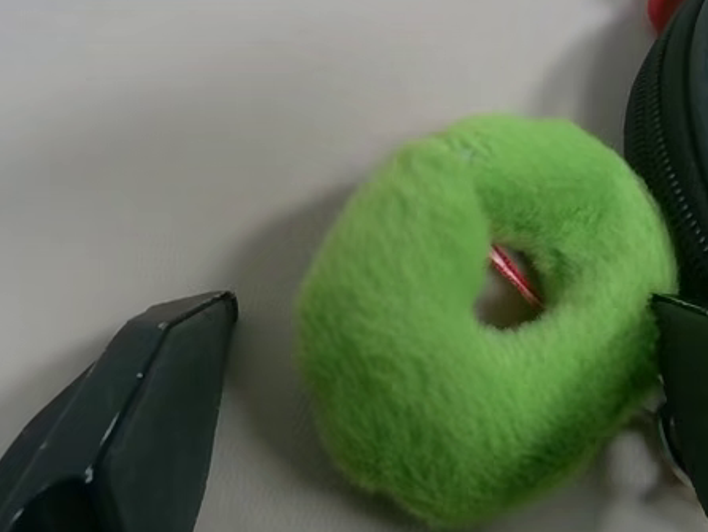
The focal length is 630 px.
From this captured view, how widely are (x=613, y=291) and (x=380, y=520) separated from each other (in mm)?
49

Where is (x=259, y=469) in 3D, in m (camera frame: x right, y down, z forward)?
(-0.014, 0.030, 0.095)

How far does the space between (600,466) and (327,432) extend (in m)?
0.050

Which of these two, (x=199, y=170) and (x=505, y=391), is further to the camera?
(x=199, y=170)

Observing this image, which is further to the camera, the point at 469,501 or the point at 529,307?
the point at 529,307

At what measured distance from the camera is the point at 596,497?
101 millimetres

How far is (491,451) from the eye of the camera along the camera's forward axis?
82 millimetres

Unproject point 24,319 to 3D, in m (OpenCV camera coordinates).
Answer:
(-0.051, 0.008, 0.099)

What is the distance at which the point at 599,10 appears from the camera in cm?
14.8

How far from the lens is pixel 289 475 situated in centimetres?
9.5

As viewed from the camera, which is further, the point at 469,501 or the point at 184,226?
the point at 184,226

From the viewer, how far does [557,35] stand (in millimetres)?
143

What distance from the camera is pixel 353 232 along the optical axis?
0.289 ft

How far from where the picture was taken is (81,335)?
9.8 cm

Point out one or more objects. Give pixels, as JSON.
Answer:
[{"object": "fluffy green ring", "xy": [484, 316]}]

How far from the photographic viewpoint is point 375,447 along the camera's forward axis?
83mm

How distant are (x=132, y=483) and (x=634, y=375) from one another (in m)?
0.069

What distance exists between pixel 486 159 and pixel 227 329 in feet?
0.152
